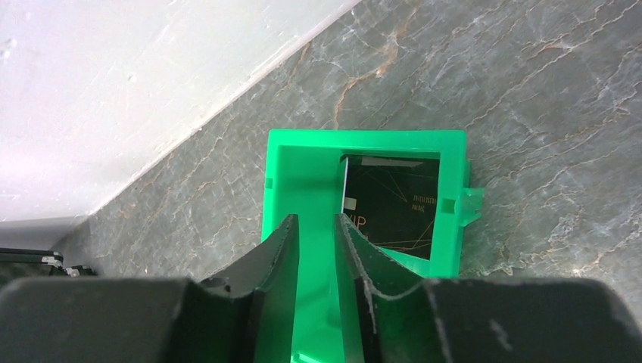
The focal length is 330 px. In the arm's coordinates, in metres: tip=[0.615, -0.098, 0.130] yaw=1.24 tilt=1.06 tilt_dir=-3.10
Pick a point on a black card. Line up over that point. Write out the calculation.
Black card: at (391, 184)
Spot straight below the gripper: (390, 215)
Gap right in the picture ≈ 0.000 m
Gap up in the picture ≈ 0.021 m
Picture right, in the arm's axes = (cos(yaw), sin(yaw)) = (cos(1.24), sin(1.24)) = (0.325, 0.946)
Picture up, in the arm's axes = (-sin(yaw), cos(yaw)) = (-0.946, 0.325)
Move = gap right × picture right + gap up × picture up = 0.000 × (0.325, 0.946) + 0.021 × (-0.946, 0.325) = (-0.020, 0.007) m
Target = tip + move = (0.615, -0.098) + (-0.020, 0.007) = (0.595, -0.091) m
Length of the move = √((-0.020)² + 0.007²) = 0.021 m
Lined up already (within 0.02 m)? 0.021 ≥ 0.02, so no
